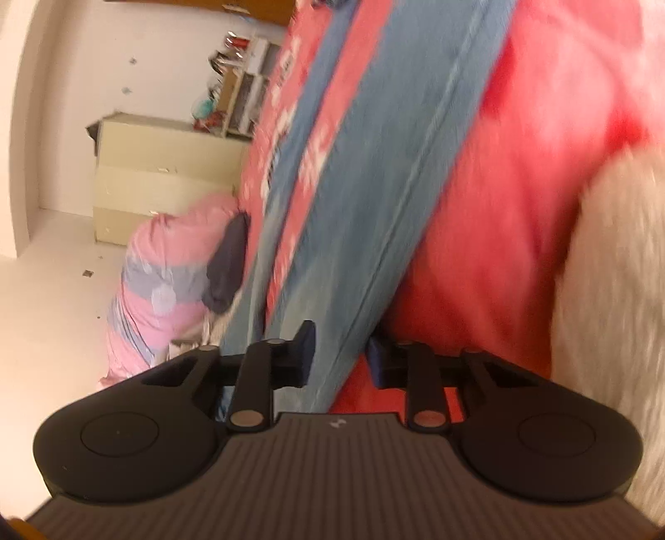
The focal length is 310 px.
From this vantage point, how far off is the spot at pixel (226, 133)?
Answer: about 212.6 cm
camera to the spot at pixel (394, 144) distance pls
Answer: about 15.7 cm
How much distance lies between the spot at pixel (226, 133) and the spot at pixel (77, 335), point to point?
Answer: about 178.3 cm
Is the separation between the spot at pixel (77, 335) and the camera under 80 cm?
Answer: no
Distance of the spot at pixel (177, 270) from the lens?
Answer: about 102.0 cm
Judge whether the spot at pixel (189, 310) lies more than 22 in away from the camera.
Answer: yes
